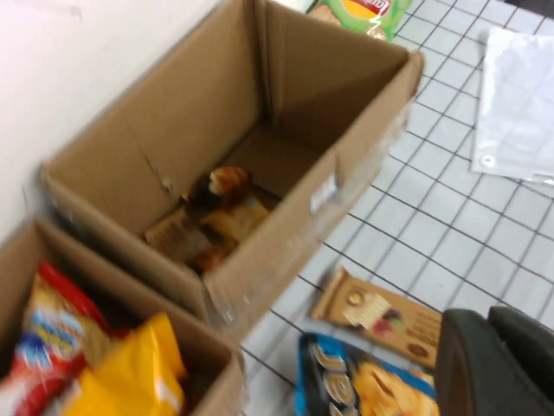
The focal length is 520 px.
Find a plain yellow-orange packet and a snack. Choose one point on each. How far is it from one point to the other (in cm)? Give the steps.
Plain yellow-orange packet: pixel (135, 383), depth ~ 36.8 cm
Snack: pixel (383, 316), depth ~ 53.5 cm
Gap across the image ~ 21.0 cm
Depth gap = 53.5 - 36.8 = 16.7 cm
Straight-line distance = sqrt(gap across the image**2 + depth gap**2) = sqrt(21.0**2 + 16.7**2) = 26.8 cm
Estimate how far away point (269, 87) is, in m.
0.63
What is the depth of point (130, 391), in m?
0.37
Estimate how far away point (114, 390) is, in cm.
36.7
